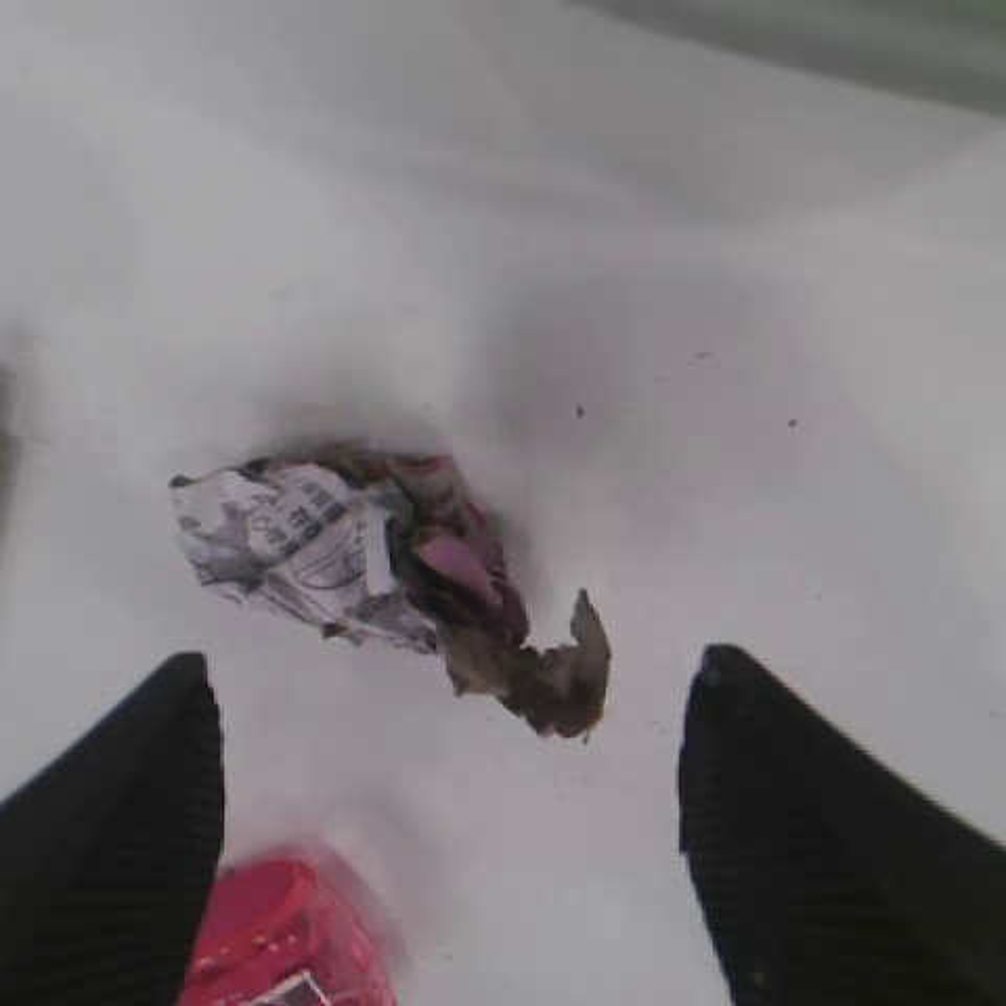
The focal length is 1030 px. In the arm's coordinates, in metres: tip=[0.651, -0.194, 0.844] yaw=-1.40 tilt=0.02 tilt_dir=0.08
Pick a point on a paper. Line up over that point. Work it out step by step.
Paper: at (422, 543)
Where the gripper would land: (442, 565)
Error right in the image ≈ -0.004 m
Error up in the image ≈ 0.003 m
Image right, in the arm's axes = (cos(yaw), sin(yaw)) = (cos(-1.40), sin(-1.40)) = (0.170, -0.985)
Image up, in the arm's axes = (-sin(yaw), cos(yaw)) = (0.985, 0.170)
Move = error right · image right + error up · image up = -0.004 · (0.170, -0.985) + 0.003 · (0.985, 0.170) = (0.002, 0.004) m
New position = tip + move = (0.651, -0.194) + (0.002, 0.004) = (0.653, -0.190) m
Length of the move = √(0.002² + 0.004²) = 0.004 m
Lined up before moving (within 0.02 m)? 0.004 < 0.02, so yes
